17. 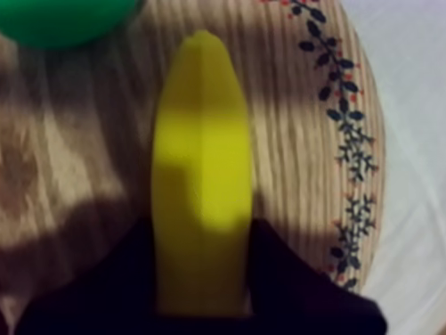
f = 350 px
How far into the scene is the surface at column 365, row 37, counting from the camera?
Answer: About 0.163 meters.
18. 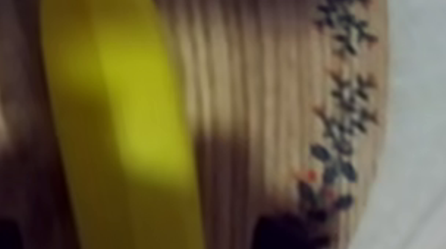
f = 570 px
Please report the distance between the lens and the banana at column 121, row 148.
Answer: It's about 0.137 meters away.
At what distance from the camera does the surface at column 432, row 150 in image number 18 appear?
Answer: Looks like 0.219 meters.
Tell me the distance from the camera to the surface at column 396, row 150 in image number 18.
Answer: 0.214 meters, roughly.
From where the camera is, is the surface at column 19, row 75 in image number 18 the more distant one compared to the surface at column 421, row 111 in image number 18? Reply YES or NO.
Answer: NO
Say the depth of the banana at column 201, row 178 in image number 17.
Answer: The camera is 0.114 meters from the banana at column 201, row 178 in image number 17.
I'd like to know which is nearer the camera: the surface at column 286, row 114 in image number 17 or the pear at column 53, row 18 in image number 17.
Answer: The pear at column 53, row 18 in image number 17 is nearer the lens.
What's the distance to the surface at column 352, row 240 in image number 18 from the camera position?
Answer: 0.209 meters or so.
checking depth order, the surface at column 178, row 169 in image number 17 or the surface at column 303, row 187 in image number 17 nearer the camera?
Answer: The closer one is the surface at column 178, row 169 in image number 17.
